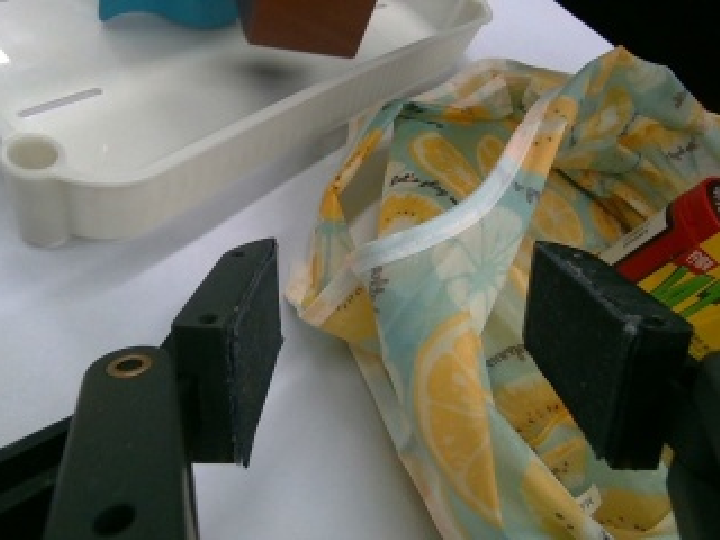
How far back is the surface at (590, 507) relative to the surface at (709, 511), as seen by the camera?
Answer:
by 8.4cm
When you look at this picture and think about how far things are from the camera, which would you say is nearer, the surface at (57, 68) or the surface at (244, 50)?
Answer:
The surface at (57, 68) is closer to the camera.
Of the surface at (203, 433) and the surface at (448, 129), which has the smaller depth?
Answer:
The surface at (203, 433) is nearer the lens.
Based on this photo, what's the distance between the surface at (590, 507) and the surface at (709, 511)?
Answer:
Just about 9.7cm.
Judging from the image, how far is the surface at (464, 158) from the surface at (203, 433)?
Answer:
My estimate is 18.2cm.
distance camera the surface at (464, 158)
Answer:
I'd estimate 22.4cm.
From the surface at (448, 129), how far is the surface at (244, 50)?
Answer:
Somewhere around 12.1cm.
